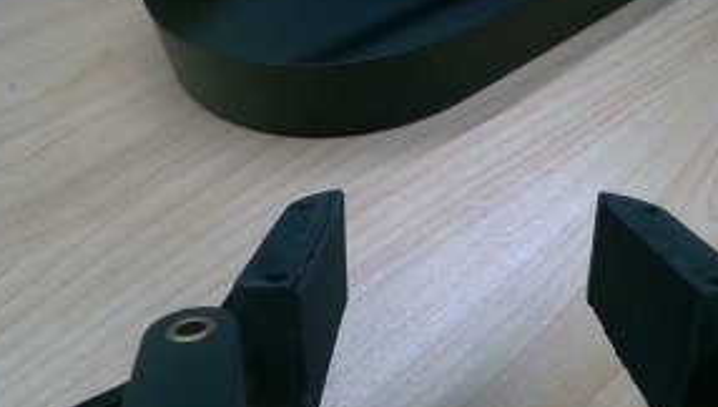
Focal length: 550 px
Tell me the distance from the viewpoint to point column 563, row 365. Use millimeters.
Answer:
That's 133 mm.
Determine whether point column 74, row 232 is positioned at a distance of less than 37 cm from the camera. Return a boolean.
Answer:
true
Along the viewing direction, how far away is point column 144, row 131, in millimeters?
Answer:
211 mm from the camera.
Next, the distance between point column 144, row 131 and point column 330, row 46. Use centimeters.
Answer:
Best guess: 8.0 cm.
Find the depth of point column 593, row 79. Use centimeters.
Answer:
Looks like 20.4 cm.
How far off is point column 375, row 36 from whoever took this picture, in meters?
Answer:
The depth is 0.232 m.
